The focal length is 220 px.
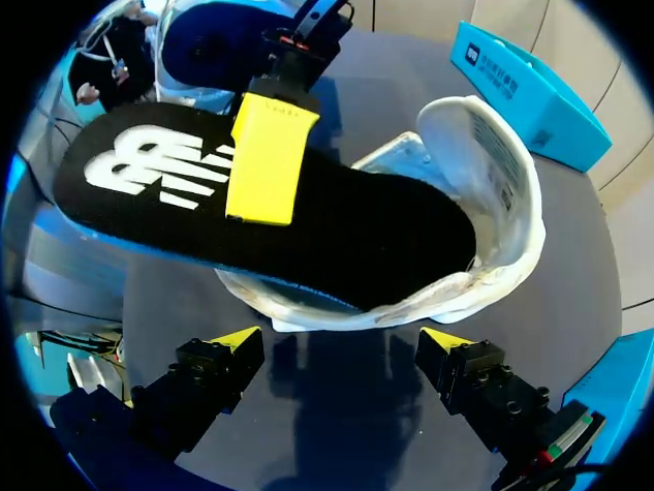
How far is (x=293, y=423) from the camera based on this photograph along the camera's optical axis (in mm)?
154

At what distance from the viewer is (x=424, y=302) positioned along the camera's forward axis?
3.35 inches

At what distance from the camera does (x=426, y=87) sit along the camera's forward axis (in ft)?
0.97

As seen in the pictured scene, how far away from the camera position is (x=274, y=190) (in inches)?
2.51

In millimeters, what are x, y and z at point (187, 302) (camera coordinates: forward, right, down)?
(205, -160, 62)

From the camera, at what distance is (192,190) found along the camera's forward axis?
57 millimetres

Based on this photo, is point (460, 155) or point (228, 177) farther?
point (460, 155)

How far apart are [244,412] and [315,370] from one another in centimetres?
9.5

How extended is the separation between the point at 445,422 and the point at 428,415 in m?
0.03

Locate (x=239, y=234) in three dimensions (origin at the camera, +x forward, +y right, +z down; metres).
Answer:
(0.063, -0.027, -0.004)

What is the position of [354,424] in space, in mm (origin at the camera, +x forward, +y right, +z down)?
(149, 23, 164)

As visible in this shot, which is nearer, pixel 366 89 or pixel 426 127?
pixel 426 127

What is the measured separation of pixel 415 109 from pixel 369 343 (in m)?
0.33

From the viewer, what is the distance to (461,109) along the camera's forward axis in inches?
2.37

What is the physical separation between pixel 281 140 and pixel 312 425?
220mm

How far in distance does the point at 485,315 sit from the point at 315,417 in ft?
0.63

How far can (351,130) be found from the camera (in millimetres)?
261

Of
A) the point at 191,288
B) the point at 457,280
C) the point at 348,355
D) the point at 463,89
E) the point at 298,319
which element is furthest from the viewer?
the point at 463,89

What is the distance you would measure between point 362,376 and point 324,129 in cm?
29.3

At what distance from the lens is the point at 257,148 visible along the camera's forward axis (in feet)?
0.19

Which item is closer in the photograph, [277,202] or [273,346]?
[277,202]

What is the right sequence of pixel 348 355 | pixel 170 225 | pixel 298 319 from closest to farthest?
pixel 170 225 → pixel 298 319 → pixel 348 355

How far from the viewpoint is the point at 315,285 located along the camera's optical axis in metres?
0.07
